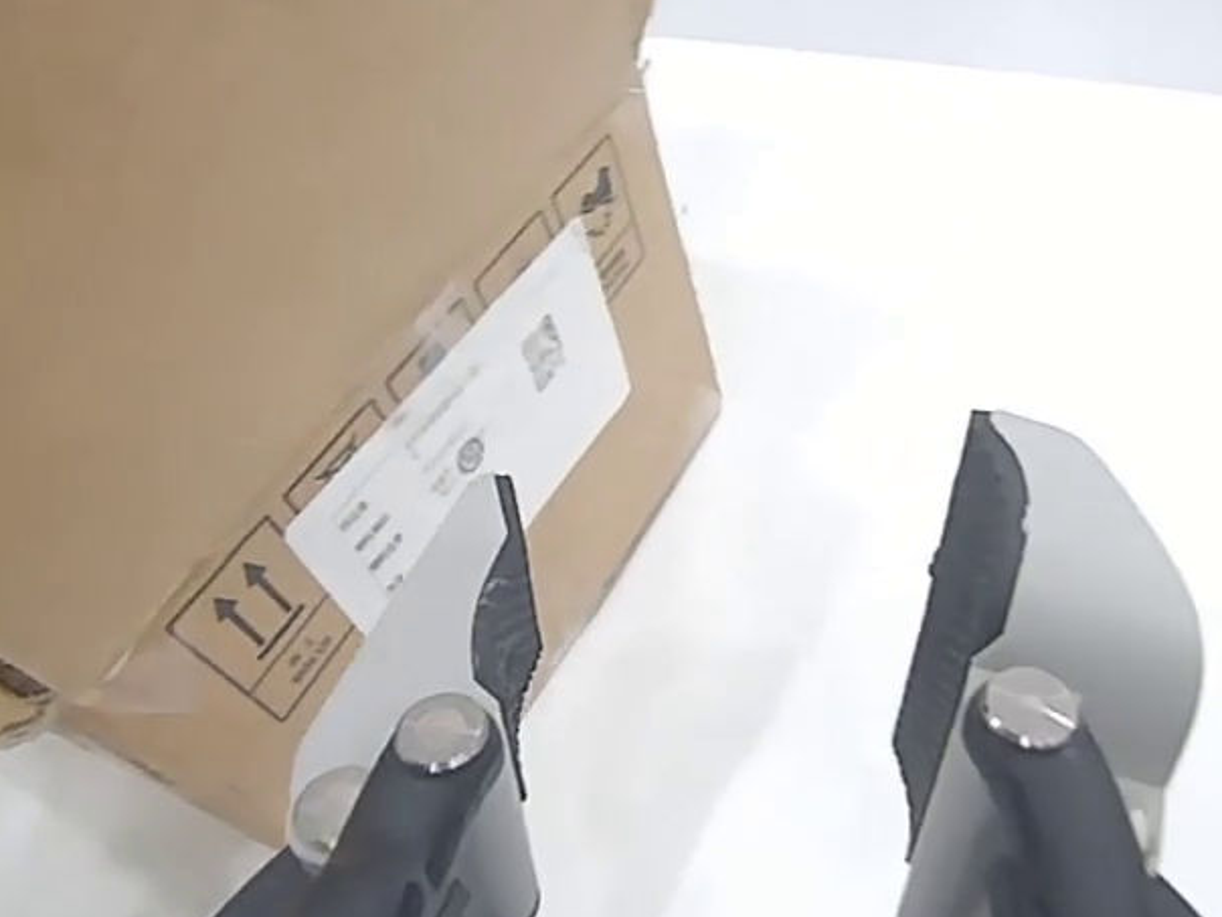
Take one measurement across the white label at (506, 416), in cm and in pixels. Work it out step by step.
Physical size: about 12.2 cm
Edge pixels: (336, 602), (608, 305)
Apparent size = sqrt((608 - 336)^2 + (602 - 305)^2) = 403 px
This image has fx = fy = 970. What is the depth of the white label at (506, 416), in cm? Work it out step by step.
Depth = focal length * physical size / apparent size = 970 * 12.2 / 403 = 29.4 cm
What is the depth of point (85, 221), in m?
0.162
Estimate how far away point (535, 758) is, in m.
0.339
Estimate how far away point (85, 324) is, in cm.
16.9
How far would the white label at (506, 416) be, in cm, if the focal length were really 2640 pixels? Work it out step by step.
Depth = focal length * physical size / apparent size = 2640 * 12.2 / 403 = 79.9 cm
